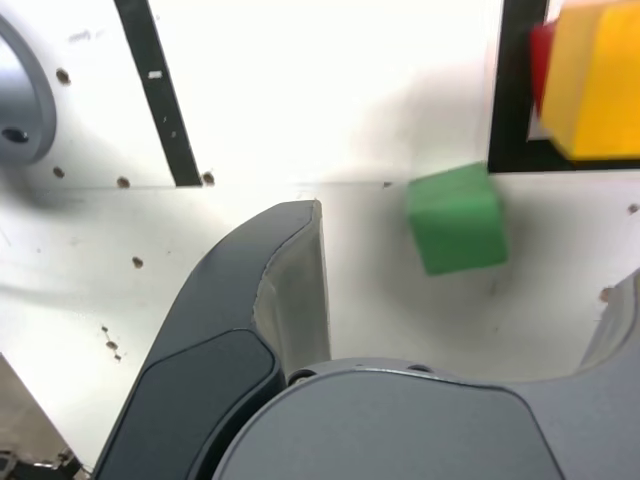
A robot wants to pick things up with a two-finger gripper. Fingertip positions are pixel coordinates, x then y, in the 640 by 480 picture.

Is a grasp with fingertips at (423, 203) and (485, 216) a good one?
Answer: No

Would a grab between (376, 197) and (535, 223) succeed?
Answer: Yes

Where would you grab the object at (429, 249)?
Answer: [[396, 223], [518, 197]]

